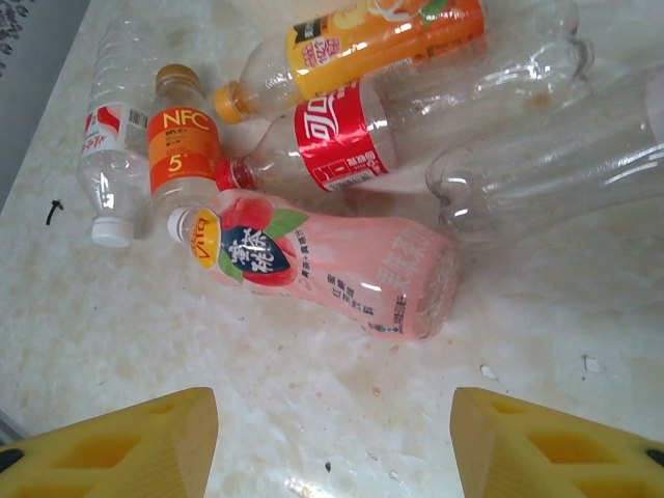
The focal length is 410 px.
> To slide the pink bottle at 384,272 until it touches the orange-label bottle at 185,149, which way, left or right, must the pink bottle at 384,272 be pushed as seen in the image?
Left
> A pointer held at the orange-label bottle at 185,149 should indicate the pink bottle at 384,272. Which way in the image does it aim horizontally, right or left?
Right
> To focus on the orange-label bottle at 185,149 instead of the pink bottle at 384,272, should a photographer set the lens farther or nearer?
Farther
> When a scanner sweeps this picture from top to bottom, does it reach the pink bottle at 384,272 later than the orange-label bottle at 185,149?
Yes
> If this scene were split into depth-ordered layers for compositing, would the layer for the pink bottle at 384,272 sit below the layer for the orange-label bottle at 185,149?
No
